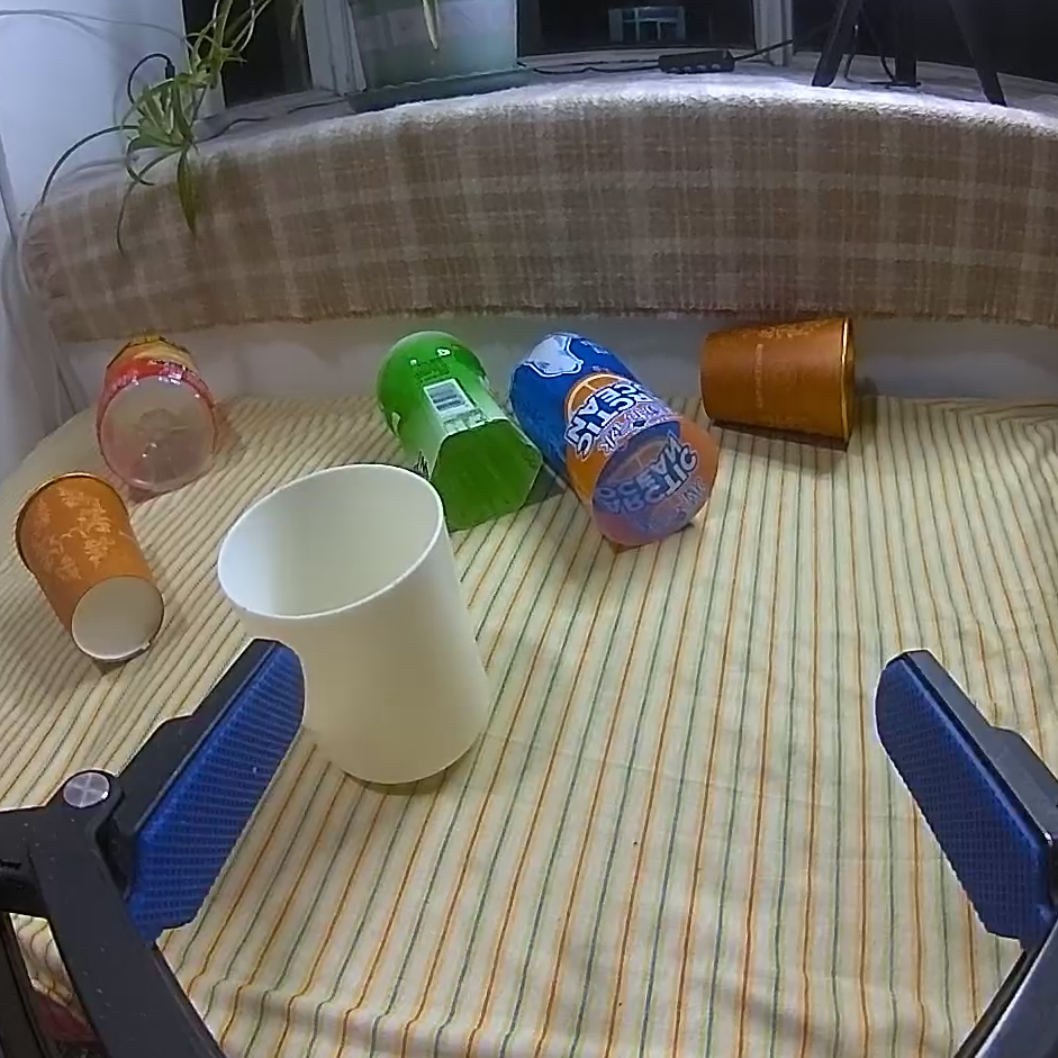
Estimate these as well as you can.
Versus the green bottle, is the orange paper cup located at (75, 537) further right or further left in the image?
left
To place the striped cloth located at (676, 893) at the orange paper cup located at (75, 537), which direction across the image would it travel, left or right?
left
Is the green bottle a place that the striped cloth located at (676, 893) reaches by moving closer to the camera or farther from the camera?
farther
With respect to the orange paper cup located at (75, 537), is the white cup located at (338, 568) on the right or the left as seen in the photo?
right
